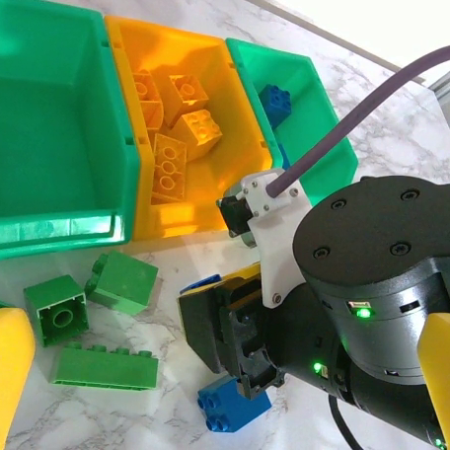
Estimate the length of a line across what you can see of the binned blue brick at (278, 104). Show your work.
Actual size ≈ 4.2 cm
Edge pixels: (270, 85), (284, 118)
Apparent size = √((284 − 270)² + (118 − 85)²) = 36 px
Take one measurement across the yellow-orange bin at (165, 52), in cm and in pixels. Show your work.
Actual size ≈ 18.0 cm
Edge pixels: (180, 31), (206, 230)
Apparent size = √((206 − 180)² + (230 − 31)²) = 201 px
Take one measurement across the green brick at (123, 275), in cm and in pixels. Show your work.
Actual size ≈ 4.1 cm
Edge pixels: (112, 308), (131, 256)
Apparent size = √((131 − 112)² + (308 − 256)²) = 55 px
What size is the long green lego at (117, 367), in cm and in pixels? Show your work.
Actual size ≈ 6.4 cm
Edge pixels: (56, 362), (156, 371)
Apparent size = √((156 − 56)² + (371 − 362)²) = 100 px
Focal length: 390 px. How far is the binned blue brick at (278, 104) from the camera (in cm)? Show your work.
Distance = focal length × actual size / apparent size = 390 × 4.2 / 36 = 45.5 cm
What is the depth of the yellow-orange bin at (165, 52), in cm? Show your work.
Distance = focal length × actual size / apparent size = 390 × 18.0 / 201 = 34.9 cm
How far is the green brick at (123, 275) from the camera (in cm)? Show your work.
Distance = focal length × actual size / apparent size = 390 × 4.1 / 55 = 29.1 cm
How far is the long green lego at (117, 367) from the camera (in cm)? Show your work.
Distance = focal length × actual size / apparent size = 390 × 6.4 / 100 = 25.0 cm
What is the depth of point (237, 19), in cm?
54.8
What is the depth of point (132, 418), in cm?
26.7
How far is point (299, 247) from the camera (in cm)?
14.6
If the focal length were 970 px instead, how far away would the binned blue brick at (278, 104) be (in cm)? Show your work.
Distance = focal length × actual size / apparent size = 970 × 4.2 / 36 = 113.2 cm
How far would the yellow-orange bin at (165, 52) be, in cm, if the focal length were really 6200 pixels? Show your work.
Distance = focal length × actual size / apparent size = 6200 × 18.0 / 201 = 555.2 cm
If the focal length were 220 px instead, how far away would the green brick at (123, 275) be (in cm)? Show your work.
Distance = focal length × actual size / apparent size = 220 × 4.1 / 55 = 16.4 cm
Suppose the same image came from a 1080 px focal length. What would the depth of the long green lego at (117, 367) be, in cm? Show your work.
Distance = focal length × actual size / apparent size = 1080 × 6.4 / 100 = 69.1 cm
